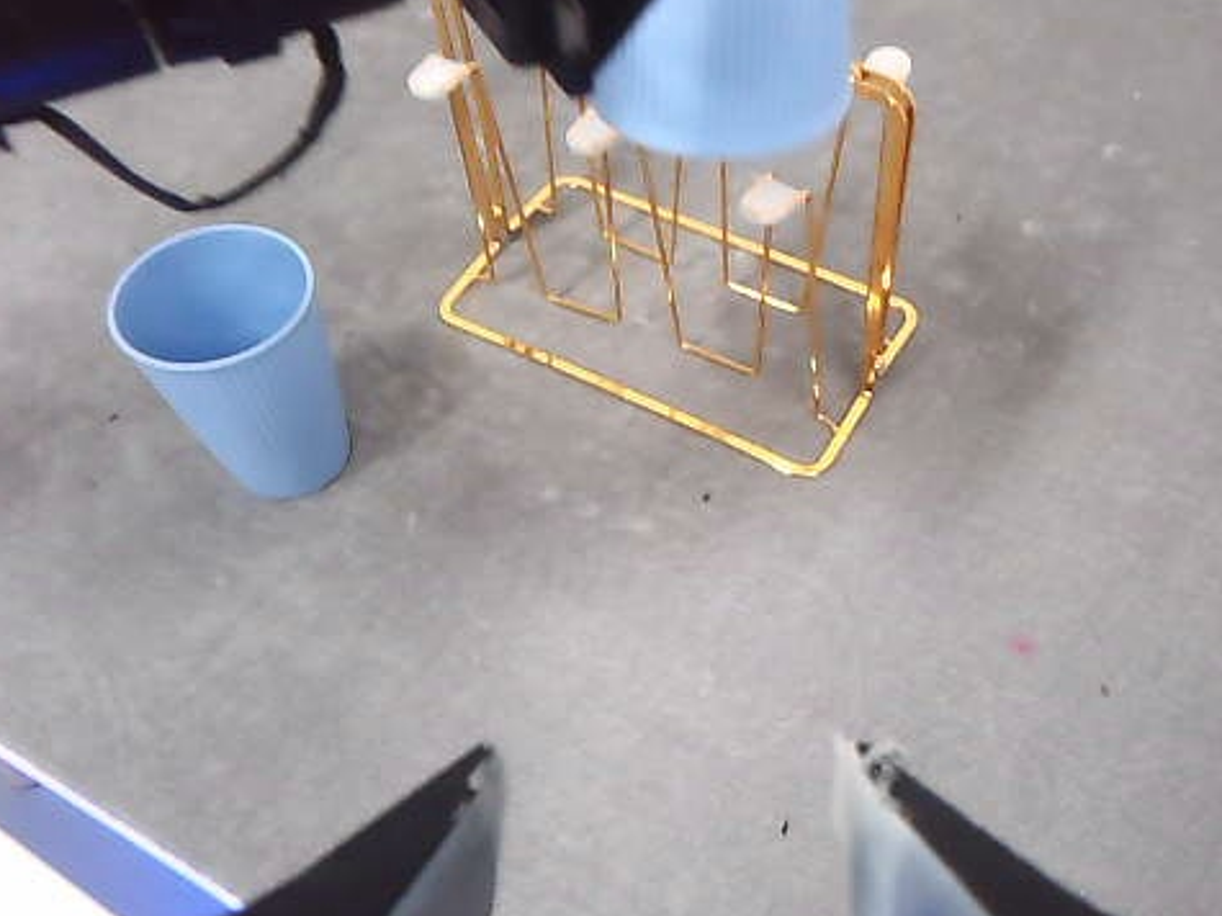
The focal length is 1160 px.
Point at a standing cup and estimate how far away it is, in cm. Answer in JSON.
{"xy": [237, 364], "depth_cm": 45.7}
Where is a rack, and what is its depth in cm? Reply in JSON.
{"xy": [685, 268], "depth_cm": 62.5}
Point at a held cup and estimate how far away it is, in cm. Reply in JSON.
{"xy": [726, 37], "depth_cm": 29.7}
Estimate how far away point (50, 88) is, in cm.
29.2
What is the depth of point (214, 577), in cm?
52.3
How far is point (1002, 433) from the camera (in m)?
0.558
